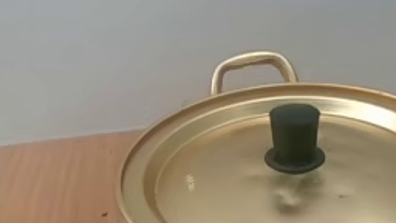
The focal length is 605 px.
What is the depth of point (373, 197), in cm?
26.0
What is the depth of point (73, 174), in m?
0.452
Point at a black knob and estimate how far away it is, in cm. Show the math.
Position in the image: (292, 137)
Opposite edges: (295, 104), (295, 174)
Apparent size = 174 - 104 = 70 px
Actual size ~ 3.2 cm
Depth = focal length * actual size / apparent size = 605 * 3.2 / 70 = 27.7 cm
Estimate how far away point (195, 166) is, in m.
0.305
